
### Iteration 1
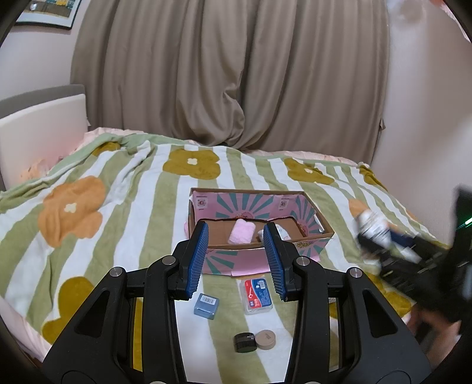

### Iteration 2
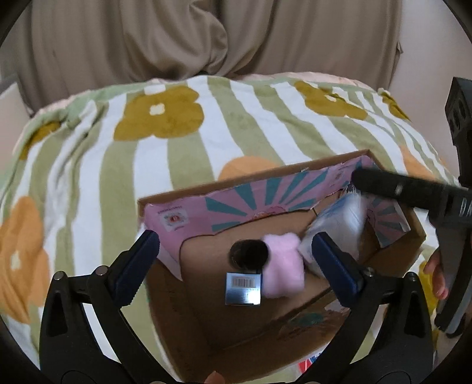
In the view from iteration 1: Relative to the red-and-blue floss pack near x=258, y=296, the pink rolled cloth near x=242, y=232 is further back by 11.7 cm.
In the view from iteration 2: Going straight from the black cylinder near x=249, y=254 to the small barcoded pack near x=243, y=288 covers 4.0 cm.
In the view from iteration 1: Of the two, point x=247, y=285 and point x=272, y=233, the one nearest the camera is point x=272, y=233.
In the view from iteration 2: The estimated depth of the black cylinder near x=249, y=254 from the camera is 19.0 cm.
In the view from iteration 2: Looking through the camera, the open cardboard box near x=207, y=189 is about 16.9 cm away.
